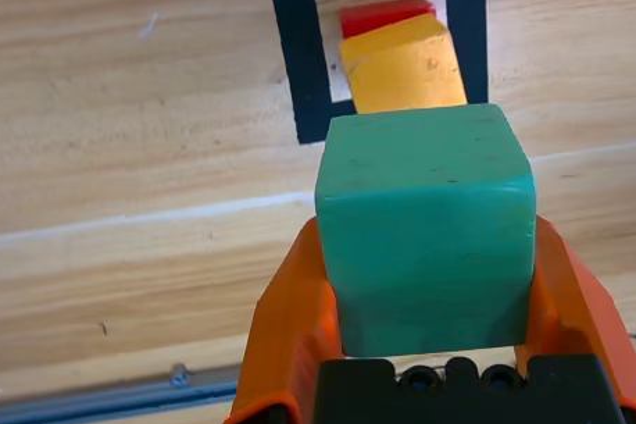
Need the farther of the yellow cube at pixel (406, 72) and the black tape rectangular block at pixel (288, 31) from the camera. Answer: black tape rectangular block
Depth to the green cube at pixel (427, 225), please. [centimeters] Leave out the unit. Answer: 10.6
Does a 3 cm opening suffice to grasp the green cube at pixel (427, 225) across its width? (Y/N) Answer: N
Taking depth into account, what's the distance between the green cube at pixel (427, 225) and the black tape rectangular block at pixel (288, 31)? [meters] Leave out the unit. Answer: 0.187
